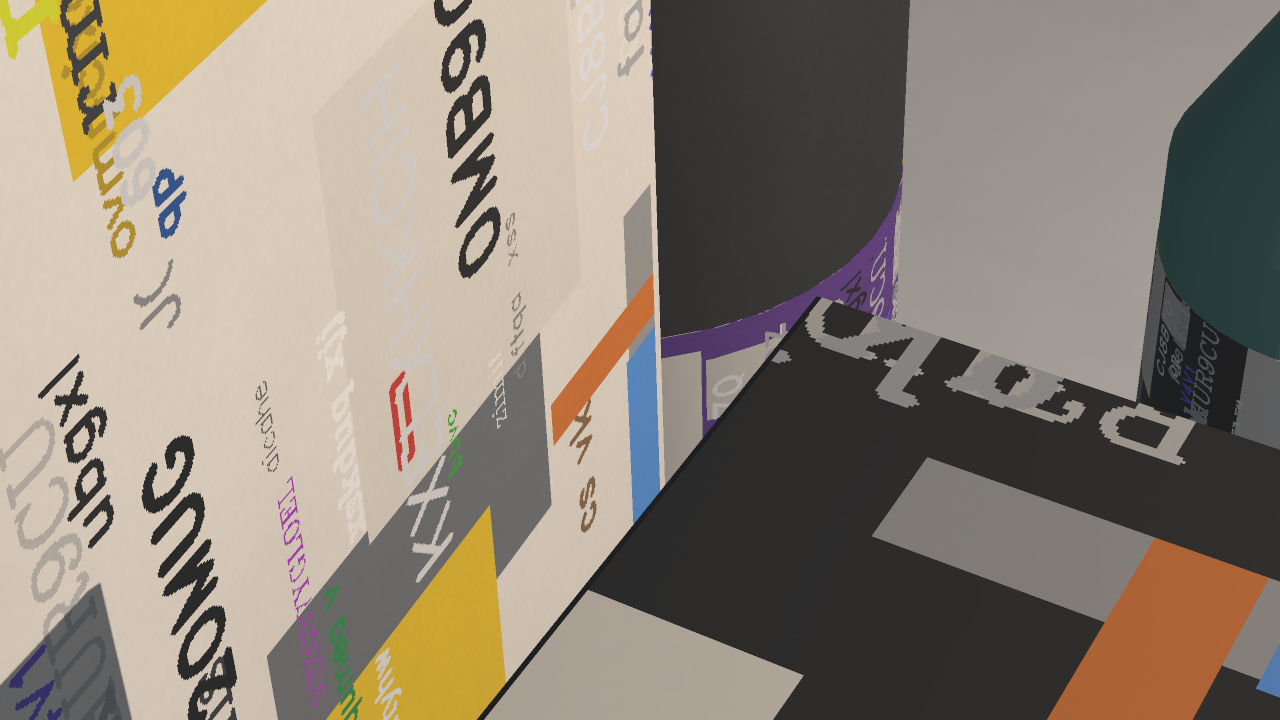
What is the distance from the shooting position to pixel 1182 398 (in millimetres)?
456

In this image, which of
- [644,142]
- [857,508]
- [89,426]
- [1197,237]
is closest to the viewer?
[857,508]

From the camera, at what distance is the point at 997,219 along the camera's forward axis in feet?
2.093

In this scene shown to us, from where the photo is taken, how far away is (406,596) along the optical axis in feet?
0.812

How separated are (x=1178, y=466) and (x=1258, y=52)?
0.278 m

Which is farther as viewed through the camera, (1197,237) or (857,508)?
(1197,237)

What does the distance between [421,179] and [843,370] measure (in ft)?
0.209

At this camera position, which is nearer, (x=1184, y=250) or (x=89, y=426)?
(x=89, y=426)

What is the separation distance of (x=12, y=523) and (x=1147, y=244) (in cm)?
47.6

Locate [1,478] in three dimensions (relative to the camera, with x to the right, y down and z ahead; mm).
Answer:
(-44, 8, 181)

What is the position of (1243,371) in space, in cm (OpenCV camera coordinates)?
(10.0, 0.2, 44.0)

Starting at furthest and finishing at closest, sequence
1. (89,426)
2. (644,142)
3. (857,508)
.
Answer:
1. (644,142)
2. (89,426)
3. (857,508)

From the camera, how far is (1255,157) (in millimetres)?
425

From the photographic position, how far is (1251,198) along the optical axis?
425mm

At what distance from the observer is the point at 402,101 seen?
21.9 centimetres

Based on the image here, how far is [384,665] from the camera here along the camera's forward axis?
9.73 inches

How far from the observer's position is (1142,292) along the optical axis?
616 millimetres

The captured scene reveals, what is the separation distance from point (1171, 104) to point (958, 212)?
7.2cm

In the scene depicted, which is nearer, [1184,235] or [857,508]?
[857,508]

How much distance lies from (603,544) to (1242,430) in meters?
0.189

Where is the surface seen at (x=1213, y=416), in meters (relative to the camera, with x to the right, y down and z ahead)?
(0.098, 0.010, 0.450)

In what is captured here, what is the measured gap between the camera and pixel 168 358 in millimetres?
197
